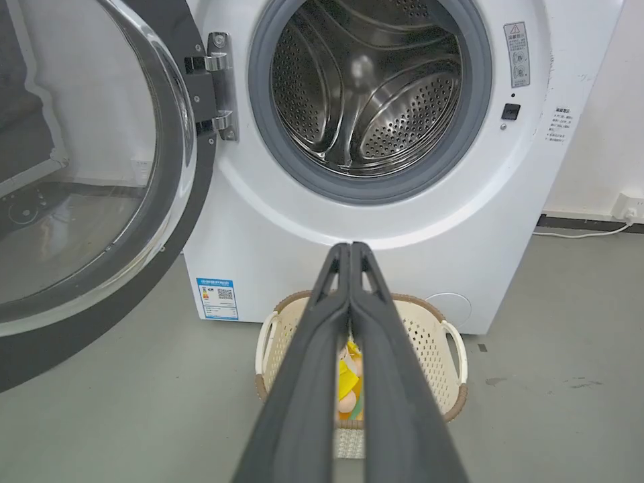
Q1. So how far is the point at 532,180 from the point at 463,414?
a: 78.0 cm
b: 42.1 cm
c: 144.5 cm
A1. b: 42.1 cm

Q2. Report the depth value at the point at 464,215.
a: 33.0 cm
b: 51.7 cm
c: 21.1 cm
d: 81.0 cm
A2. b: 51.7 cm

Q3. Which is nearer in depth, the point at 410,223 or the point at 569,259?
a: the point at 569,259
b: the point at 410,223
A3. b: the point at 410,223

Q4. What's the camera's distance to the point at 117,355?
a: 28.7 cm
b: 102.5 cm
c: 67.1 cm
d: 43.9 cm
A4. c: 67.1 cm

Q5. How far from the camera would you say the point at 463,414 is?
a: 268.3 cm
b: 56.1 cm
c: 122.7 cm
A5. b: 56.1 cm

